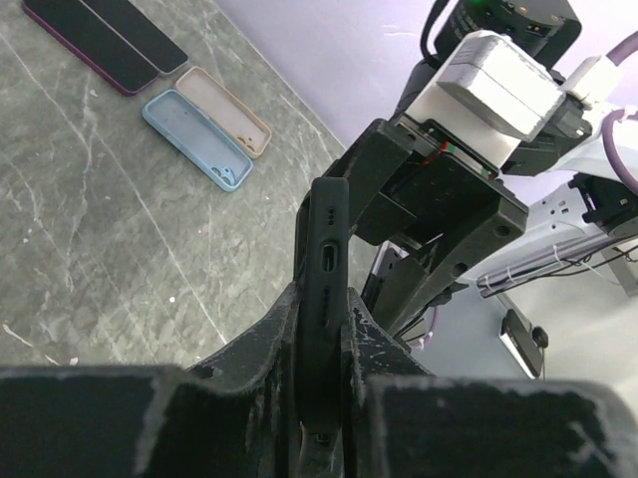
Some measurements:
Distance of pixel (474, 356) from the lens?
837 mm

Distance of pixel (196, 52) from the lens?
678 mm

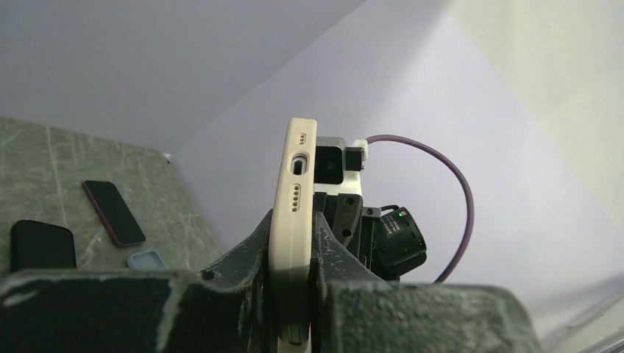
Distance of pixel (405, 151) from the lens?
838 mm

Distance of pixel (330, 73) from the lens?
897 mm

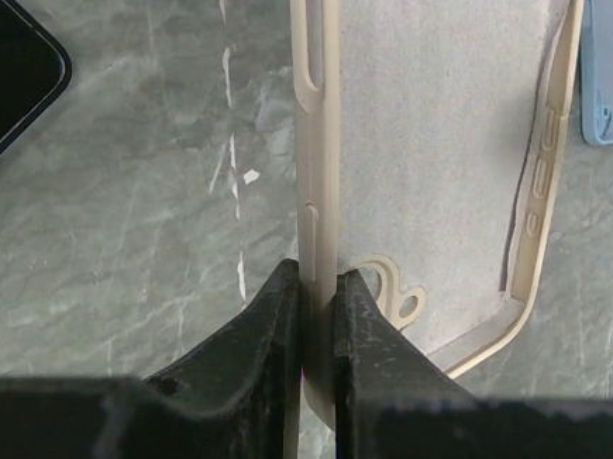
Distance of pixel (207, 379) from the lens?
80 mm

Distance of pixel (100, 54) from the lens?
262 mm

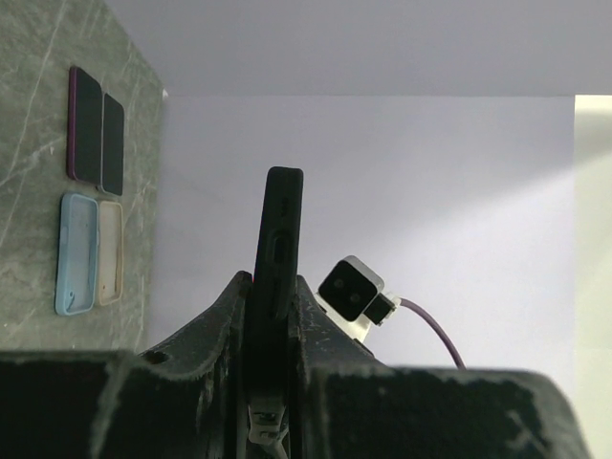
Distance of pixel (70, 60) from the lens?
512 mm

Distance of pixel (36, 207) from the lens?
450 mm

